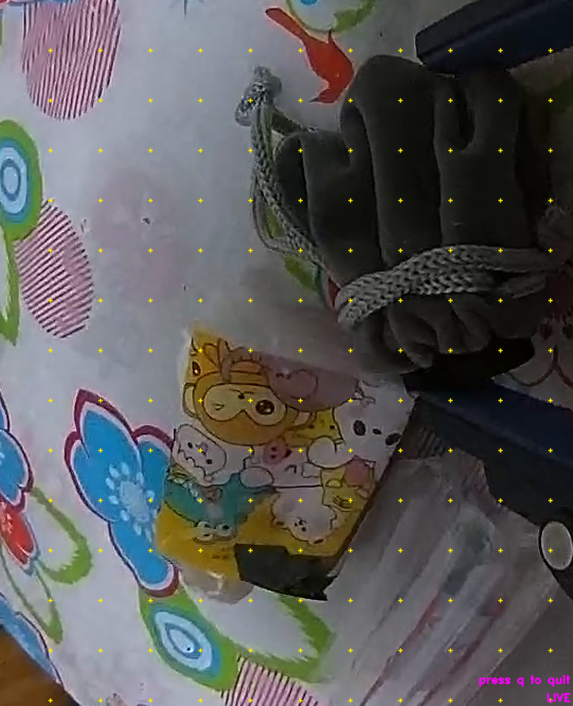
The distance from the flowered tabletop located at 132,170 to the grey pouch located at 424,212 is 12.0 cm.
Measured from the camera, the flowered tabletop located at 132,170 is 19.7 cm away.
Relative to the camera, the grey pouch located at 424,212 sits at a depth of 10.7 cm.
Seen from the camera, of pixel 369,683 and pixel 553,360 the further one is pixel 369,683.
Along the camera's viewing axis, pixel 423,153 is 10.7 cm out.
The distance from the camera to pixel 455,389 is 11.5 cm.
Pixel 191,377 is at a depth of 14.1 cm.
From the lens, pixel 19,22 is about 21.8 cm away.
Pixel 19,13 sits 21.7 cm from the camera.
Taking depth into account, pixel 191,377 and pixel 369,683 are 12.6 cm apart.
